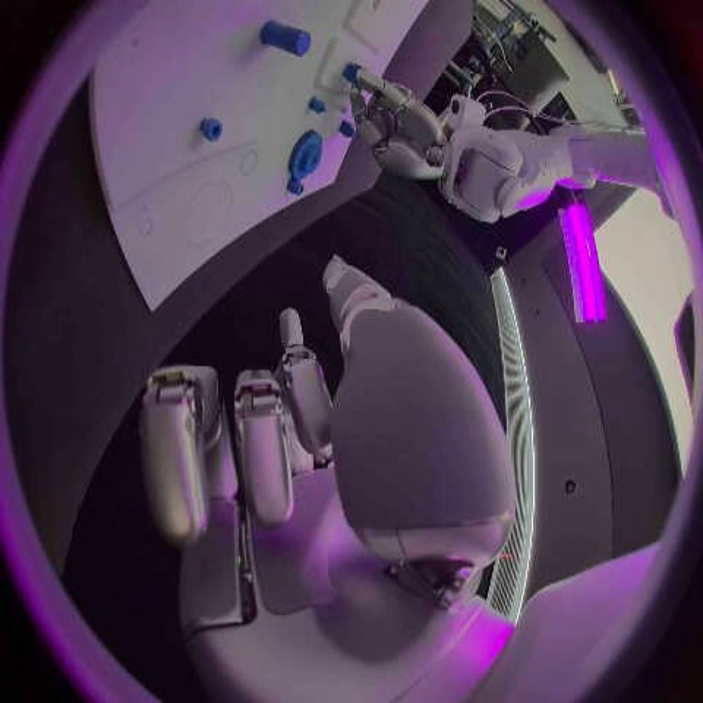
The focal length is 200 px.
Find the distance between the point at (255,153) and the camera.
0.159m.
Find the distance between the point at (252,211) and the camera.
0.224m.
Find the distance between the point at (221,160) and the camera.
0.130m.
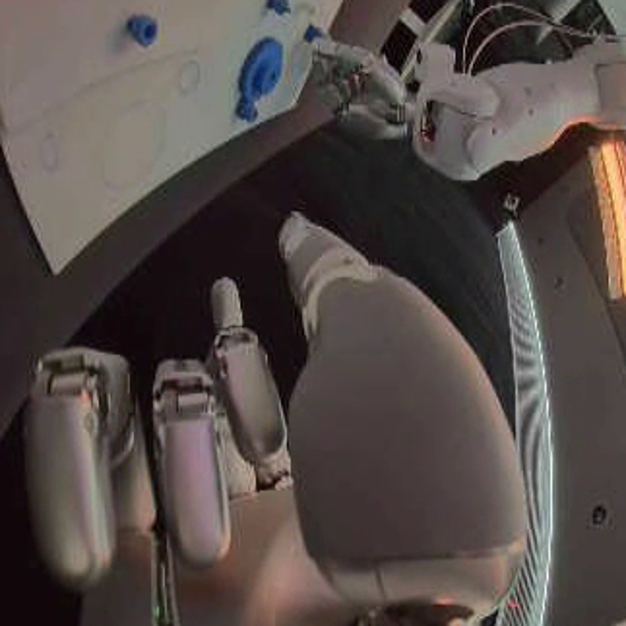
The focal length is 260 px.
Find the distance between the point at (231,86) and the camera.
0.224m.
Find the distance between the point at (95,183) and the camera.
0.146m.
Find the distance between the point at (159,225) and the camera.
0.279m.
